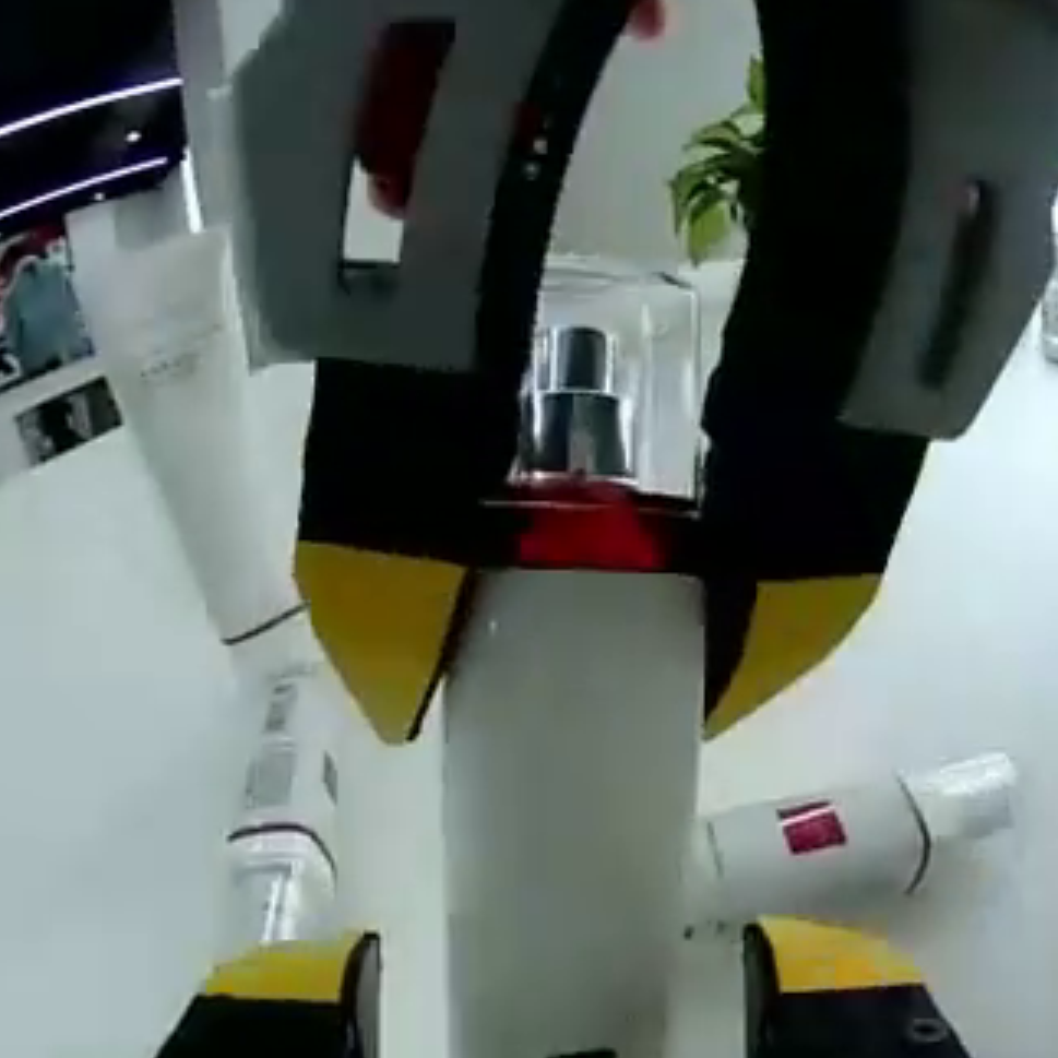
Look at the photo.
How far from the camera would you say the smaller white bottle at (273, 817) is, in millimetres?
182
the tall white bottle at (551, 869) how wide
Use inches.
1.4
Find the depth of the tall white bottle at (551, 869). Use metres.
0.095
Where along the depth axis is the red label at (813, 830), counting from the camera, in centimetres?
15.9
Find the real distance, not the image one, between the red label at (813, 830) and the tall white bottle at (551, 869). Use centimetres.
9.3
